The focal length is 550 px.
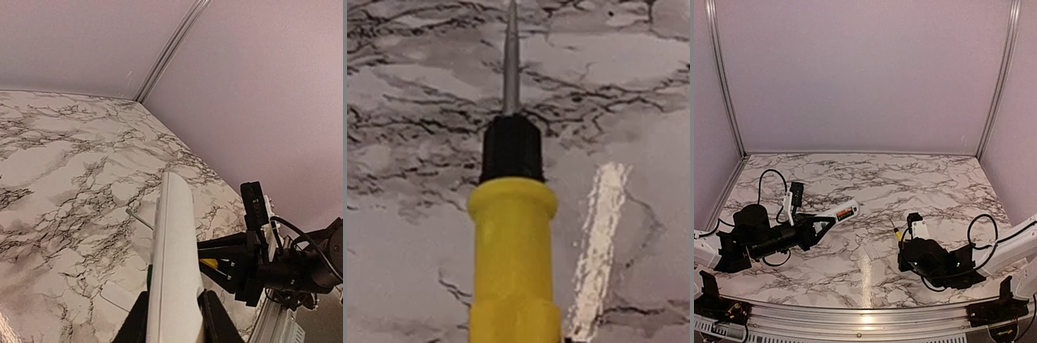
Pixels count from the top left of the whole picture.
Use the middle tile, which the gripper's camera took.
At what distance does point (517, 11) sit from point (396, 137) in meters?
0.07

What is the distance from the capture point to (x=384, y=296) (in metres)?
0.17

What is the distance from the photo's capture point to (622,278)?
16.2cm

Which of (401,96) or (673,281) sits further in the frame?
(401,96)

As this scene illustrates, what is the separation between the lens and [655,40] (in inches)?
7.91

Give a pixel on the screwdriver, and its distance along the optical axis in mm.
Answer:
(513, 243), 102 mm

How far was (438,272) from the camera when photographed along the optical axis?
0.17 meters

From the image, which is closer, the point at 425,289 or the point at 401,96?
the point at 425,289

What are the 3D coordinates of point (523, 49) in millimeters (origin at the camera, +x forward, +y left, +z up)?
(205, -2, 46)

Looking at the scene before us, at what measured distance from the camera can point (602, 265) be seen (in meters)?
0.17

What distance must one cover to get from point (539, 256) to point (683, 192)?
0.281 feet

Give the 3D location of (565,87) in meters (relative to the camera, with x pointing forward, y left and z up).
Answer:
(0.195, -0.017, 0.030)

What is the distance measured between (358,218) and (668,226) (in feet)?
0.33

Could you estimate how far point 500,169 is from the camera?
11.3 centimetres

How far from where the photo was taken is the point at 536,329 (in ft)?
0.30

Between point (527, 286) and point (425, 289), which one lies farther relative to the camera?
point (425, 289)

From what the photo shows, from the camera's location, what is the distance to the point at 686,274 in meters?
0.16

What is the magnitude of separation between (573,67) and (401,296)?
3.99 inches
